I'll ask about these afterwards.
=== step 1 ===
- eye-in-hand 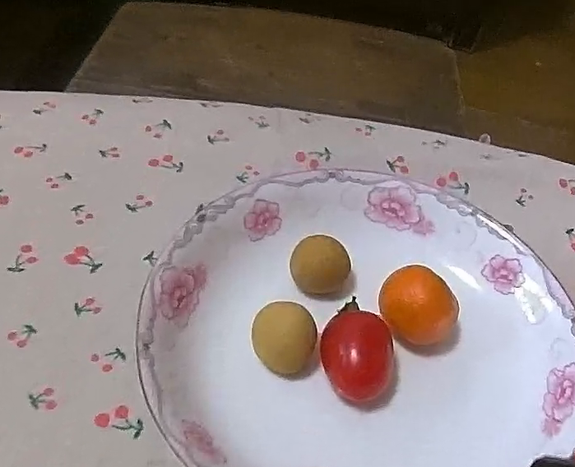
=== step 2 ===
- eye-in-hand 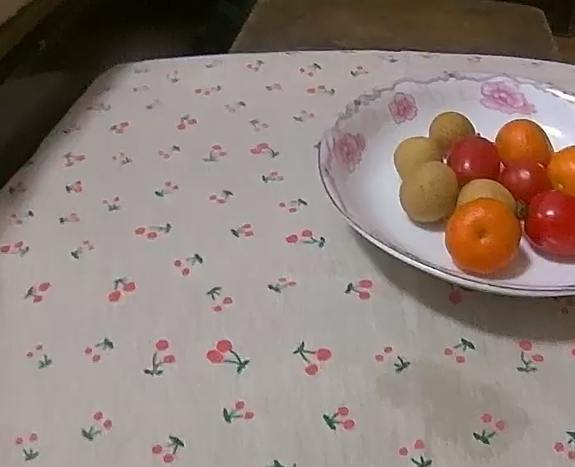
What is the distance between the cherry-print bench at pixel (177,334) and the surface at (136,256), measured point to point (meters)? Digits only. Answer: 0.059
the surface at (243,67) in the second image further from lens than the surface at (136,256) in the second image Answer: Yep
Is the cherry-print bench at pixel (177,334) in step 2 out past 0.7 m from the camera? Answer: Nope
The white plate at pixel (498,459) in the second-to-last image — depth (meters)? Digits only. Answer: 0.227
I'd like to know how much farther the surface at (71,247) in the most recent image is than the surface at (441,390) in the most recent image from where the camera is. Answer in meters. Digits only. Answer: 0.080
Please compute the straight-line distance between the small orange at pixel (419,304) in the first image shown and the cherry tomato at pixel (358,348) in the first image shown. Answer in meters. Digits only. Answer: 0.035
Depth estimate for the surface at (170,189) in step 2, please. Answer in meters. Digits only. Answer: 0.360
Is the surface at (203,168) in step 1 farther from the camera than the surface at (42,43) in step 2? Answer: Nope
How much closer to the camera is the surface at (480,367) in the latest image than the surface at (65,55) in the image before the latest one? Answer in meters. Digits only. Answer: 0.422
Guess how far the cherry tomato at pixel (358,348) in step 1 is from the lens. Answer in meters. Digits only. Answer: 0.234
